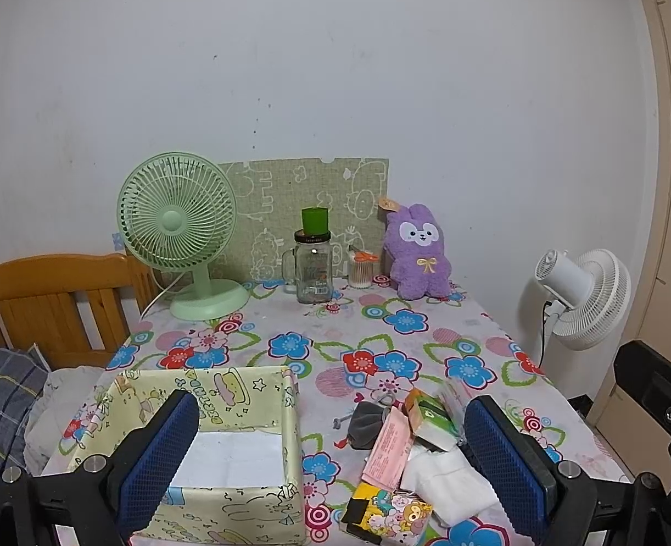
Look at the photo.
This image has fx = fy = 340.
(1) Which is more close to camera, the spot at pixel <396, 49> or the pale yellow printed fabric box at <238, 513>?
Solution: the pale yellow printed fabric box at <238, 513>
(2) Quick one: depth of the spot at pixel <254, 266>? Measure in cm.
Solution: 79.6cm
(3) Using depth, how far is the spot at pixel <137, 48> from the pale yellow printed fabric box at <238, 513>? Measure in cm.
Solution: 88.9cm
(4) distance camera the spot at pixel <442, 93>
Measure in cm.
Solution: 69.1cm
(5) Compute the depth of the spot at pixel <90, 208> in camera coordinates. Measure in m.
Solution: 0.677m
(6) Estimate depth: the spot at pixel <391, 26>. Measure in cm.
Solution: 62.0cm
